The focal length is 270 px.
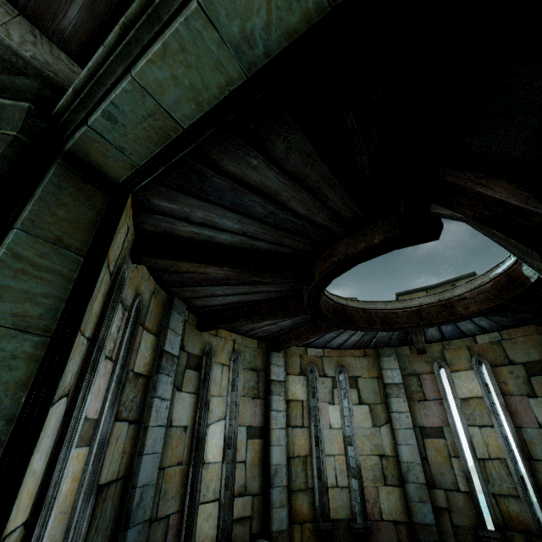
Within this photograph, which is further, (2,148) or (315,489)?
(315,489)

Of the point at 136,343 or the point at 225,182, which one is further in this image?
the point at 136,343

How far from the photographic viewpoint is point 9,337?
4.50 ft

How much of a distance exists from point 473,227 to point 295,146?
1924 millimetres

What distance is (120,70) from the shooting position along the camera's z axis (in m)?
1.53

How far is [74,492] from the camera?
264 cm

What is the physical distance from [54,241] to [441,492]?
350 inches

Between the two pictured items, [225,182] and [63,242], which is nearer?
[63,242]

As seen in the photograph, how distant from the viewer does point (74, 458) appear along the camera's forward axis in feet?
8.46

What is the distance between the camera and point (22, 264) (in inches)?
59.1

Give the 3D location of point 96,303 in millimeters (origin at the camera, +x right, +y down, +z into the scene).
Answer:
(-1593, 298, 2480)

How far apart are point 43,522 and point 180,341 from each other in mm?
3268

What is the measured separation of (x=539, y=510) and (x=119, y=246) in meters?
62.8

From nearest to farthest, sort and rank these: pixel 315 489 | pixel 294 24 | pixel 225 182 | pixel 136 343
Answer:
pixel 294 24 → pixel 225 182 → pixel 136 343 → pixel 315 489

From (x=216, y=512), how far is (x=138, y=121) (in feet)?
21.4

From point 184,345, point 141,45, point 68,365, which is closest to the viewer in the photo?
point 141,45

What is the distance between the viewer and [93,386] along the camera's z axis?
8.87 feet

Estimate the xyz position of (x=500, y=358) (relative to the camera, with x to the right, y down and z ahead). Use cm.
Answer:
(566, 217, 670)

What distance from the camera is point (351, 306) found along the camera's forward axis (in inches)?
230

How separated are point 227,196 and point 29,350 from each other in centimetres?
212

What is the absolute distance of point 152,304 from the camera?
14.7 feet

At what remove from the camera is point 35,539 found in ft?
6.77

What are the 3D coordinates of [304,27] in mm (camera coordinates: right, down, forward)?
(160, -1164, 1296)
